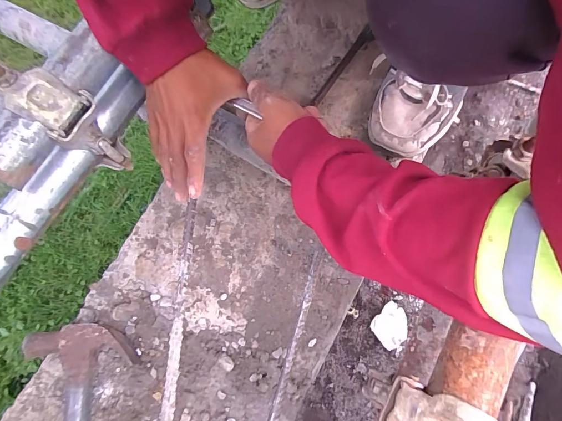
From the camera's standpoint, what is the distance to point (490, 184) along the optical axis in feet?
0.67

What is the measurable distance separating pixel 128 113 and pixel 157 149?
66mm

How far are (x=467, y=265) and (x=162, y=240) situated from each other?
1.236 ft

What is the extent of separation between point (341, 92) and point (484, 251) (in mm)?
374

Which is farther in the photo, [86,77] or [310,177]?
[86,77]

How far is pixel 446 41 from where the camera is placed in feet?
0.54

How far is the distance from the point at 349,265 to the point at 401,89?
0.27 m

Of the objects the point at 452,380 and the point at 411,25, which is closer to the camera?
the point at 411,25

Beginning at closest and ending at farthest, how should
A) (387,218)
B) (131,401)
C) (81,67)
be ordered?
(387,218) < (81,67) < (131,401)

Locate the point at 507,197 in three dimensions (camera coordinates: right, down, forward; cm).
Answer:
(12.8, -0.7, 19.5)

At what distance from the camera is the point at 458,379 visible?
9.50 inches

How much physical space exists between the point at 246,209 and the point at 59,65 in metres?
0.25

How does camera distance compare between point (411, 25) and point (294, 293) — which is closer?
point (411, 25)

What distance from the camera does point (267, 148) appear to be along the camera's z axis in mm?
317

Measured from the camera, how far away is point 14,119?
310 millimetres

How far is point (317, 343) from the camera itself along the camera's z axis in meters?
0.43

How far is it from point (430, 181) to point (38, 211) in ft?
1.23

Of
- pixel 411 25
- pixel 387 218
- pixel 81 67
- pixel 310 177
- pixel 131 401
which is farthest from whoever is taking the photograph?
pixel 131 401

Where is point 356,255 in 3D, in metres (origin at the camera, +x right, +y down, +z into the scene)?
(0.060, 0.035, 0.275)

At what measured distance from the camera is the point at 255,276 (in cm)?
44.8

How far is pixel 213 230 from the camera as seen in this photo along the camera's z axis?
1.544ft

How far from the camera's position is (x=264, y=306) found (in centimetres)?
44.1

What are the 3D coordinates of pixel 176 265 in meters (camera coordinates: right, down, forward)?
(-0.135, 0.071, 0.458)
